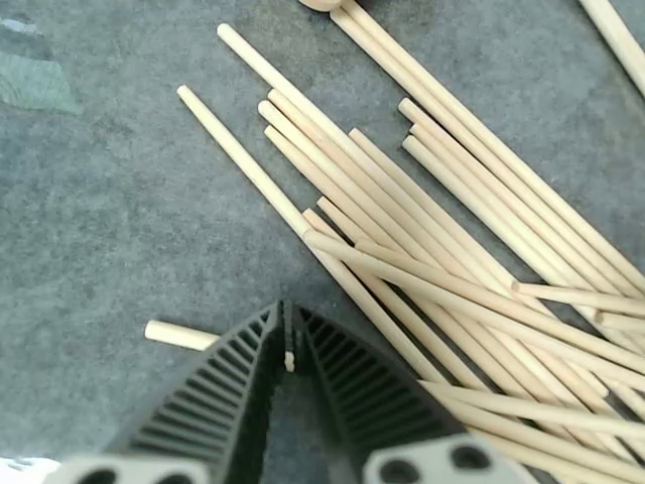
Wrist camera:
### What's the range from the camera to pixel column 403, row 169?
17.4 centimeters

### In this image, which is closer: pixel column 69, row 282 or pixel column 379, row 420?
pixel column 379, row 420

### Pick the nearer of pixel column 266, row 356 and the wooden chopsticks at pixel column 403, row 231.
pixel column 266, row 356

